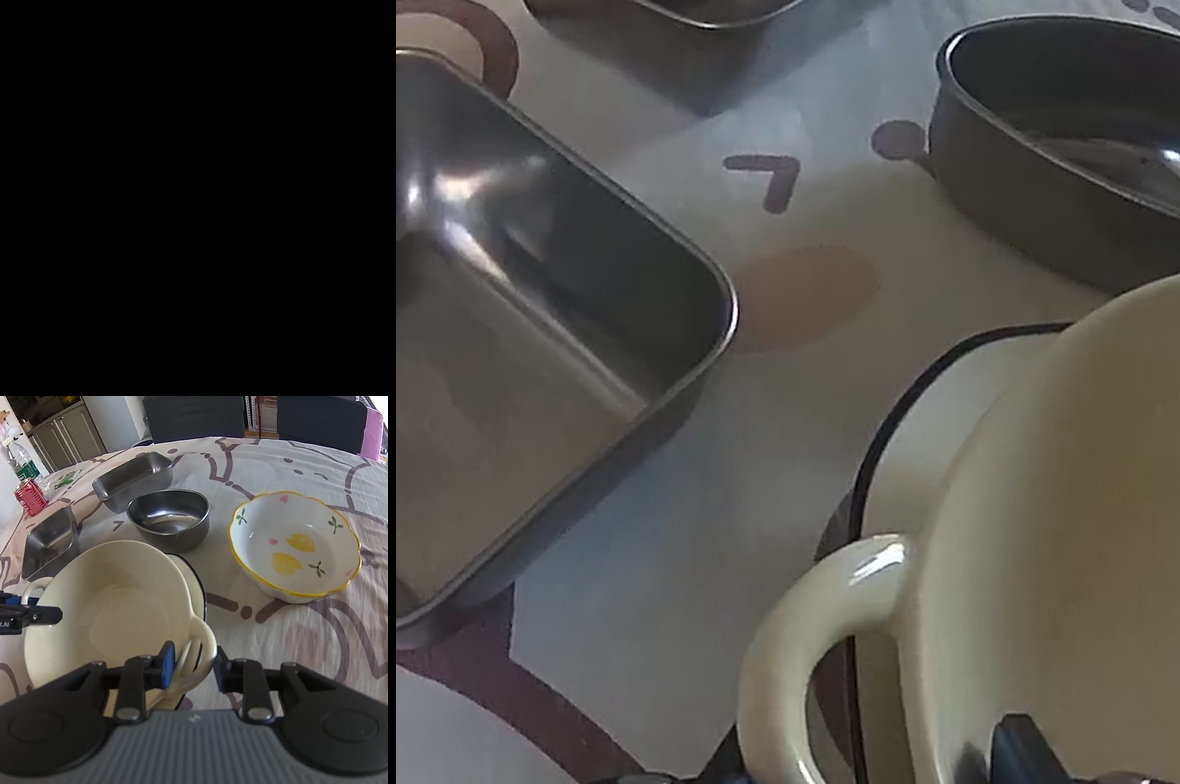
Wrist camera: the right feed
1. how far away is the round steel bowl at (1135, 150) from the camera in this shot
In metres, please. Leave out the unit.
0.306
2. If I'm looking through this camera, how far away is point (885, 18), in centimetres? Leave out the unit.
34.3
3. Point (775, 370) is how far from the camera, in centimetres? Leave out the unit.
25.1
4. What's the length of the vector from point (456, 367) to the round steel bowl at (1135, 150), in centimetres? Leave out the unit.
22.0
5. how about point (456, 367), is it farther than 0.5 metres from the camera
No.
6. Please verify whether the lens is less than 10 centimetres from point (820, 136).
No.
